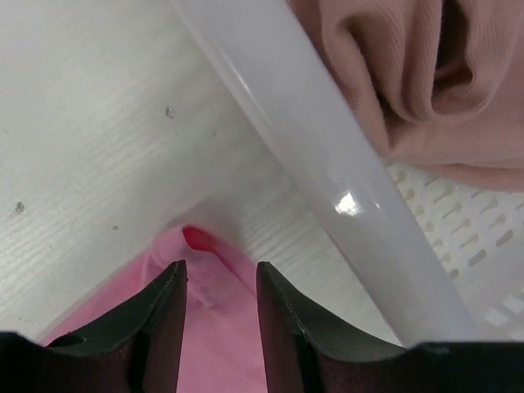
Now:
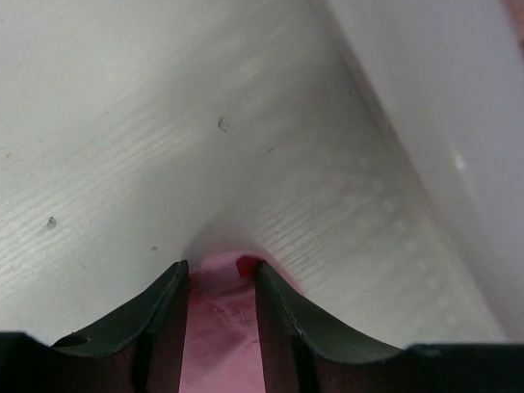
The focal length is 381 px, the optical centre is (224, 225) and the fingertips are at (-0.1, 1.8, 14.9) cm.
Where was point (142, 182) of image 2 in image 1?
[101, 168]
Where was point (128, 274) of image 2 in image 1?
[92, 253]
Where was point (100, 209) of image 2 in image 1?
[64, 193]
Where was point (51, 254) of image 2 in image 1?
[21, 237]
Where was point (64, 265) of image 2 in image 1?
[33, 247]
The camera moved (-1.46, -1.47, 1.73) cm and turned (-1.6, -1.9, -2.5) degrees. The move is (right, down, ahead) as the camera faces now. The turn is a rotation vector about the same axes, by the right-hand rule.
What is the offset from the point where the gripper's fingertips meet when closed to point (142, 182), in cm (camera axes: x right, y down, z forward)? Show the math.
Same point in image 1: (101, 168)
Lens distortion: small
Without the rotation = (101, 168) rotated by (1.6, 1.9, 2.5) degrees = (117, 153)
Disparity in y = 153 − 182 = -29 px
Pixels from centre = 153 − 225 = -72 px
Depth = (focal length × move down − pixels from centre × move ahead) / disparity = (381 × (-1.47) − (-72) × 1.73) / (-29) = (-560.07 − (-124.56)) / (-29) = -435.51 / (-29) = 15.0 cm
Right of the camera = (x − centre x) × depth / focal length = (142 − 224) × 15.0 / 381 = -3.2 cm
Down from the camera = (y − centre y) × depth / focal length = (182 − 225) × 15.0 / 381 = -1.7 cm
From the fingertips = (right, down, depth) − fingertips = (-3.2, -1.7, 15.0) − (-0.1, 1.8, 14.9) = (-3.1, -3.5, 0.1) cm
Between the fingers? no
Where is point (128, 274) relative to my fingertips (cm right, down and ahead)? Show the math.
Same point in image 1: (92, 253)
Lens distortion: small
Without the rotation = (92, 253) rotated by (1.6, 1.9, 2.5) degrees = (105, 237)
Disparity in y = 237 − 274 = -37 px
Pixels from centre = 237 − 225 = 12 px
Depth = (focal length × move down − pixels from centre × move ahead) / disparity = (381 × (-1.47) − 12 × 1.73) / (-37) = (-560.07 − 20.76) / (-37) = -580.83 / (-37) = 15.7 cm
Right of the camera = (x − centre x) × depth / focal length = (128 − 224) × 15.7 / 381 = -4.0 cm
Down from the camera = (y − centre y) × depth / focal length = (274 − 225) × 15.7 / 381 = 2.0 cm
From the fingertips = (right, down, depth) − fingertips = (-4.0, 2.0, 15.7) − (-0.1, 1.8, 14.9) = (-3.9, 0.2, 0.8) cm
Between the fingers? maybe
